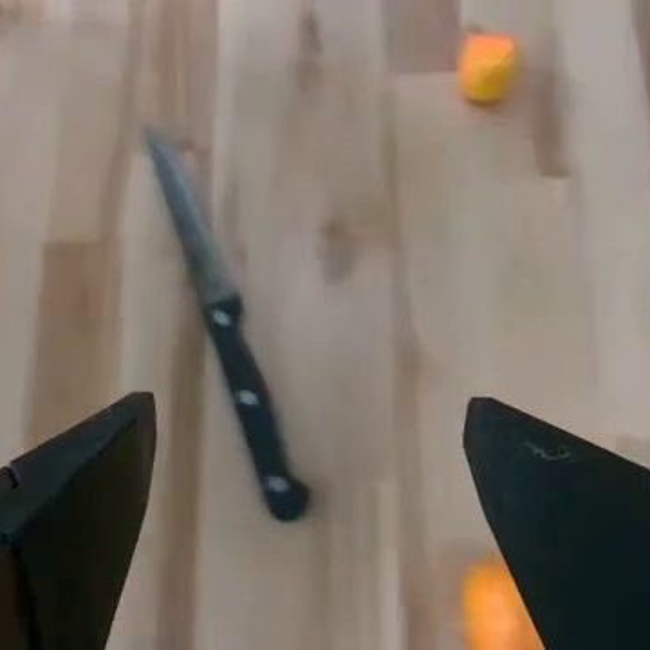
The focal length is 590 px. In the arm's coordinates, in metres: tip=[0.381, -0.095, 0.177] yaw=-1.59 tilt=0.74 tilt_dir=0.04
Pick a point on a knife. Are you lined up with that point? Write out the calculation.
Knife: at (224, 327)
Spot straight below the gripper: (306, 507)
Error right in the image ≈ -0.035 m
Error up in the image ≈ 0.080 m
Image right, in the arm's axes = (cos(yaw), sin(yaw)) = (cos(-1.59), sin(-1.59)) = (-0.019, -1.000)
Image up, in the arm's axes = (-sin(yaw), cos(yaw)) = (1.000, -0.019)
Move = error right * image right + error up * image up = -0.035 * (-0.019, -1.000) + 0.080 * (1.000, -0.019) = (0.081, 0.033) m
New position = tip + move = (0.381, -0.095) + (0.081, 0.033) = (0.462, -0.062) m
Length of the move = sqrt(0.081^2 + 0.033^2) = 0.087 m
Lined up (within 0.02 m)? 0.087 >= 0.02, so no
